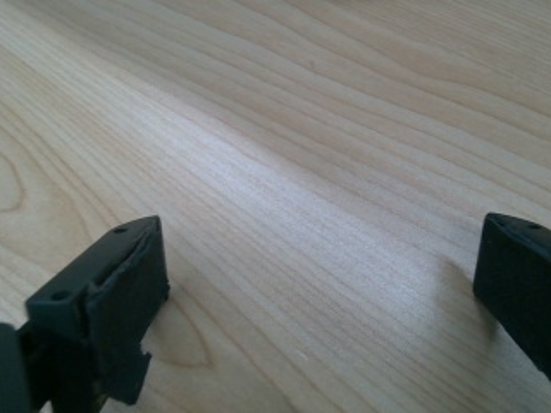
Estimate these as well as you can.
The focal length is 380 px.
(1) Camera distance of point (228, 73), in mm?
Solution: 141 millimeters
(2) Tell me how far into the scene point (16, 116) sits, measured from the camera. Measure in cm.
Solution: 13.4 centimeters
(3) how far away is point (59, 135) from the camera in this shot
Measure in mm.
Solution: 130 millimeters
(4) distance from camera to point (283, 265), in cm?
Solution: 10.5 centimeters
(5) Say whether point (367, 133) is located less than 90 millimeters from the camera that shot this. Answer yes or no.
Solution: No
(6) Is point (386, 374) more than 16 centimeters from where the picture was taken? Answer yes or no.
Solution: No
